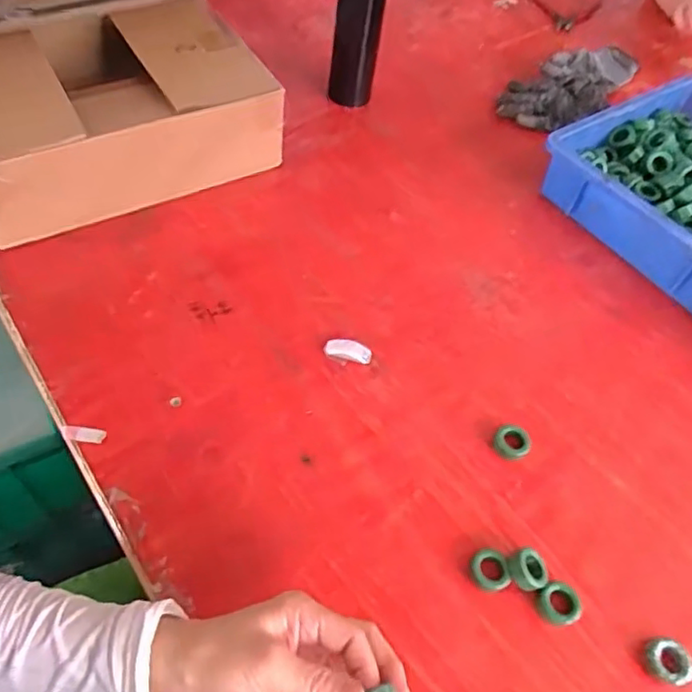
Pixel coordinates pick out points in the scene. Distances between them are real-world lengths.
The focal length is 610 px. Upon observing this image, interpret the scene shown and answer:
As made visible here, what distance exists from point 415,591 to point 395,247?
0.378 meters

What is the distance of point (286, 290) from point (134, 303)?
0.157m

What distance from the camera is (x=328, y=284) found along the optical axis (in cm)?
65.5

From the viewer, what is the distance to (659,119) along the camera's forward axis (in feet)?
2.613

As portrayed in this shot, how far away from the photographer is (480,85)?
920mm

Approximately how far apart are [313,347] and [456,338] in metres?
0.150

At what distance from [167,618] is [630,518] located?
15.46 inches

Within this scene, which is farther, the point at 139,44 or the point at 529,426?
the point at 139,44

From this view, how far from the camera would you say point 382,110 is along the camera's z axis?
83.7 centimetres

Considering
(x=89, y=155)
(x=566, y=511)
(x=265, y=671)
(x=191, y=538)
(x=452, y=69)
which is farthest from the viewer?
(x=452, y=69)

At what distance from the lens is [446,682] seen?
451 mm

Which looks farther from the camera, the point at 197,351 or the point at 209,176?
the point at 209,176

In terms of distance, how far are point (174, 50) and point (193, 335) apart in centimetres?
36.1

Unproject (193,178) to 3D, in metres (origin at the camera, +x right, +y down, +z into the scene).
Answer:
(-0.176, -0.192, 0.695)

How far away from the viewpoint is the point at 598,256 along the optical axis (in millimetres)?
737

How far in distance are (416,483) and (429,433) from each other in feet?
0.173

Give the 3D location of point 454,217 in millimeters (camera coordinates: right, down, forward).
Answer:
(130, -156, 749)

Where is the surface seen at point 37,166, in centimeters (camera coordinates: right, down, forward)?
(-30.0, -17.5, 58.0)

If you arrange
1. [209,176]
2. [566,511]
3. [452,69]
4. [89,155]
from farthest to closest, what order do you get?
[452,69] > [209,176] > [89,155] > [566,511]

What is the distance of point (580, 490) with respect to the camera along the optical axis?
55.4cm

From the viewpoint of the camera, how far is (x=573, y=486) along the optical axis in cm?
55.6

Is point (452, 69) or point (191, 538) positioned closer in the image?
point (191, 538)

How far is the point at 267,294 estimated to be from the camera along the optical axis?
63.7 cm
